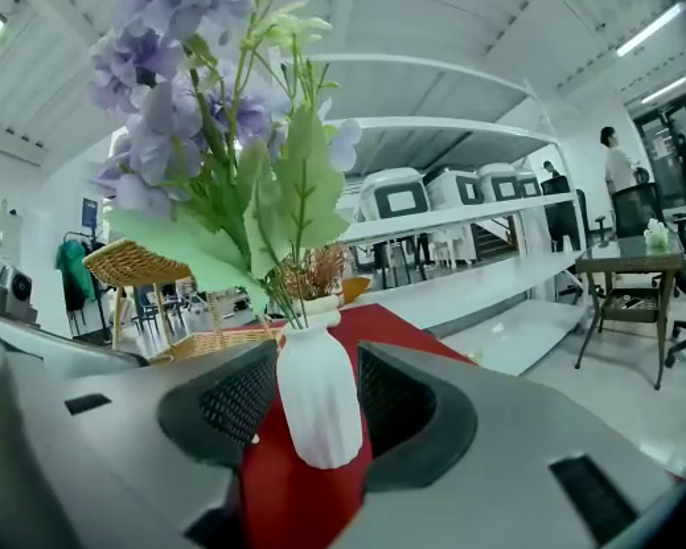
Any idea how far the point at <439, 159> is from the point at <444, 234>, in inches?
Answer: About 97.1 in.
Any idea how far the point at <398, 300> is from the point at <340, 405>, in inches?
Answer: About 36.9 in.
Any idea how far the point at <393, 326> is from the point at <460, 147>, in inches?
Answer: About 46.3 in.
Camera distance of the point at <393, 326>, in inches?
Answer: About 17.5 in.
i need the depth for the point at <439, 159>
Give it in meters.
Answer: About 1.148 m.
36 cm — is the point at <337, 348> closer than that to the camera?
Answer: Yes.
